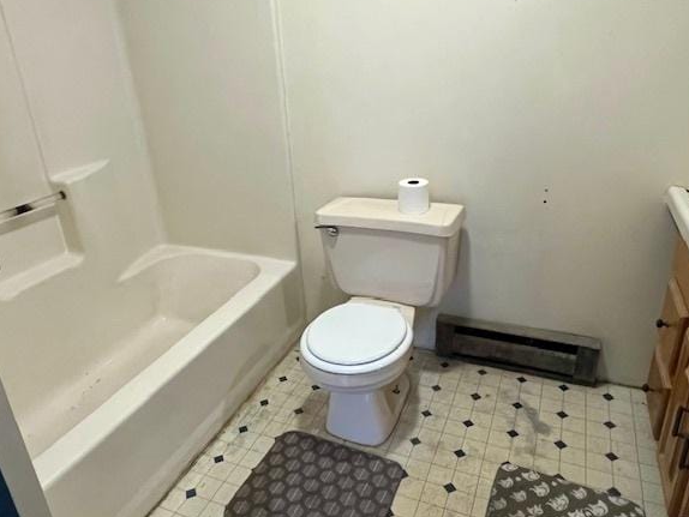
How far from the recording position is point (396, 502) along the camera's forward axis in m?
1.54

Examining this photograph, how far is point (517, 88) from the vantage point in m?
1.68

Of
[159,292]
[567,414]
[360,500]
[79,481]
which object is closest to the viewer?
[79,481]

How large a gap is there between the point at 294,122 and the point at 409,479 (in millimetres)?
1345

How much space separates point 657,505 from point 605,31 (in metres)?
1.39

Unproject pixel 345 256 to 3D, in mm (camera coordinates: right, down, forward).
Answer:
(2, -9, 1897)

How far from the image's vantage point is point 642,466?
1615 millimetres

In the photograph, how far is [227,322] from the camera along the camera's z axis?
1.81m

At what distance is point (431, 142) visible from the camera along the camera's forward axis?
1.86m

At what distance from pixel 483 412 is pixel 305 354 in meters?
0.72

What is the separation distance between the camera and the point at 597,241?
1.78 m

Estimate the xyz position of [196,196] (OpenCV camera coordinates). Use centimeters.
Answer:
(-65, -27, 226)

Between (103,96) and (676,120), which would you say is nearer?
(676,120)

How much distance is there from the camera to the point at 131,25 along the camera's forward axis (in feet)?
6.68

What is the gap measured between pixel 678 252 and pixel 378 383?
100 cm

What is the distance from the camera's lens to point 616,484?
5.12ft

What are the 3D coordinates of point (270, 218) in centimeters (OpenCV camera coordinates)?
(-31, -17, 219)

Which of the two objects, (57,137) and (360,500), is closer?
(360,500)

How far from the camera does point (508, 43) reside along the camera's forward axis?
1639 mm

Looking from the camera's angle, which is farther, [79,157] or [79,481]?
[79,157]

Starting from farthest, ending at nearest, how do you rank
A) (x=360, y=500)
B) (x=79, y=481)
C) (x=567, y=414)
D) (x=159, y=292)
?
(x=159, y=292), (x=567, y=414), (x=360, y=500), (x=79, y=481)

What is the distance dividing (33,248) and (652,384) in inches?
86.5

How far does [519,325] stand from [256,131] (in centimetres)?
129
